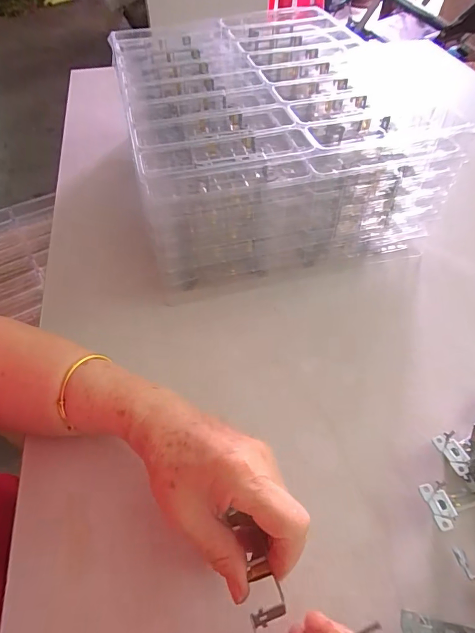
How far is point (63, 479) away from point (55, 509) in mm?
24

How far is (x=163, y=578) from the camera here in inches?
11.27

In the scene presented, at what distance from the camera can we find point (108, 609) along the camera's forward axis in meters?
0.272

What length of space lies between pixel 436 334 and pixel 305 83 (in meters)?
0.341

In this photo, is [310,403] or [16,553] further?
[310,403]

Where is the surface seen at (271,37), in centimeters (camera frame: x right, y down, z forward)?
(5.1, -41.4, 56.2)

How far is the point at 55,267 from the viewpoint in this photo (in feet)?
1.562

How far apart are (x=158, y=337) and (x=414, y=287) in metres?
0.318

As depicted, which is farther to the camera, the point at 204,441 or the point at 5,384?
the point at 5,384

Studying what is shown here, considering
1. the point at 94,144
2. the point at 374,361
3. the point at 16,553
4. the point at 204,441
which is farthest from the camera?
the point at 94,144

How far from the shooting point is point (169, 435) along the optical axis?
0.264 metres

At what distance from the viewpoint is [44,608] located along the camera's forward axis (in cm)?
26.9

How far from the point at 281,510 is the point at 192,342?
0.228m

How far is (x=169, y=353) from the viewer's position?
41.8 centimetres

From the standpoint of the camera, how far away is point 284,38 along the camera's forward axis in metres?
0.569

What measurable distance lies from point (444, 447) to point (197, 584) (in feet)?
0.743

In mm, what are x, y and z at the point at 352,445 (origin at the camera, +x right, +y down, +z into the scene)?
(106, 118, 351)

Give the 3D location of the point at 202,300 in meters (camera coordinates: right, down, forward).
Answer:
(-0.042, -0.019, 0.455)

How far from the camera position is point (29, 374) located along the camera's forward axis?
314 millimetres

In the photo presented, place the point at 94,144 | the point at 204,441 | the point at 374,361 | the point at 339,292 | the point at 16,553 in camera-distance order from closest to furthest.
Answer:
the point at 204,441, the point at 16,553, the point at 374,361, the point at 339,292, the point at 94,144

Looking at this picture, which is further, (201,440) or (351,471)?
(351,471)

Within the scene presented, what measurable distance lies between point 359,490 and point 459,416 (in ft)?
0.417

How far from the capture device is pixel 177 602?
0.276m
